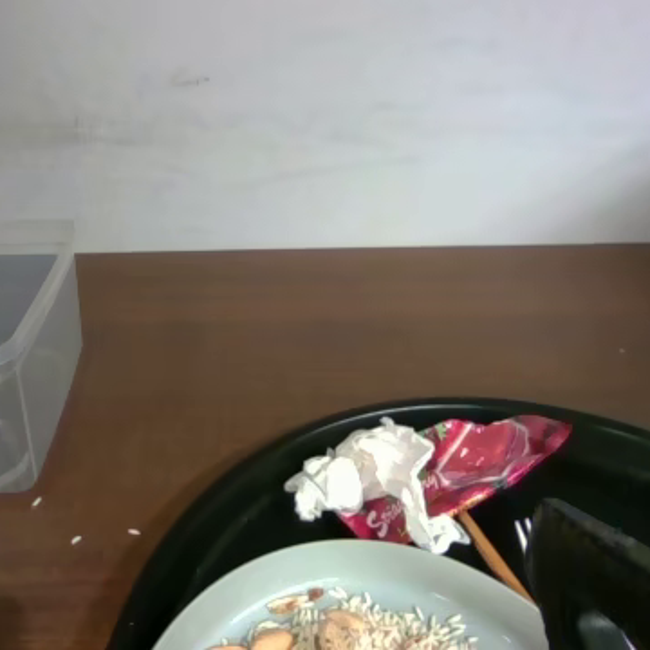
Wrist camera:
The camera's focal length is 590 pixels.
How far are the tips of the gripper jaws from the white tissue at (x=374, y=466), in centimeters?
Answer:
My estimate: 20.7 centimeters.
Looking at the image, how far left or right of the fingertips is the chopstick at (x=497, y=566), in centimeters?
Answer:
11.7 centimeters right.
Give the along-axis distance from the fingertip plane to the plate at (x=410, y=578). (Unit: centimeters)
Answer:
Approx. 11.3 centimeters.
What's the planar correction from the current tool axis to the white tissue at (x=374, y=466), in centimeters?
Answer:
Go 6.3 centimeters right and 11.7 centimeters down.
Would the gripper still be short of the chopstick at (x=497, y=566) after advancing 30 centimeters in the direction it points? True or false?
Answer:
false
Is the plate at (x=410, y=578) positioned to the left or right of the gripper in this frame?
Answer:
Right, that's it.
